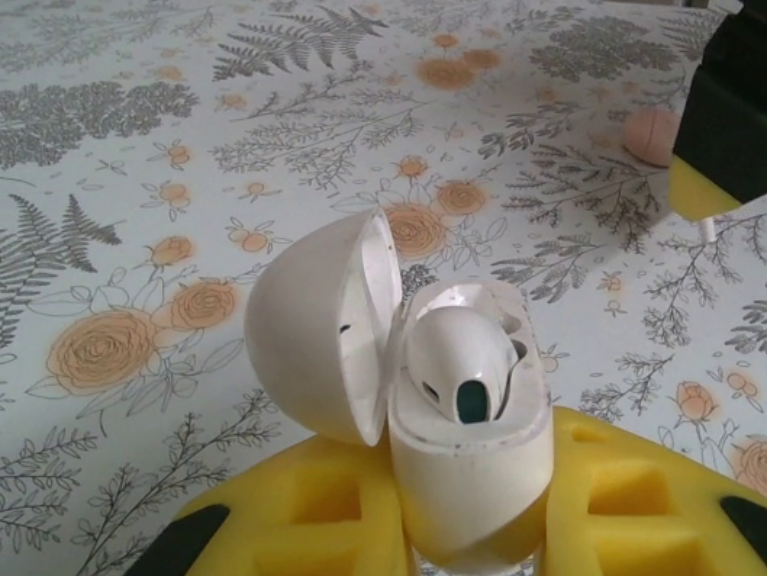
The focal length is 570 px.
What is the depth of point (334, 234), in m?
0.08
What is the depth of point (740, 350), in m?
0.27
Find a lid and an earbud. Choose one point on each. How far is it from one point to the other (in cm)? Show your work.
Lid: pixel (324, 302), depth ≈ 6.1 cm
Earbud: pixel (463, 357), depth ≈ 6.4 cm
Gap in the image plane ≈ 1.6 cm
Depth gap = 6.4 − 6.1 = 0.3 cm
Straight-line distance = √(gap in the image plane² + depth gap²) = √(1.6² + 0.3²) = 1.6 cm
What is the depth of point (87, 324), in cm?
24.0
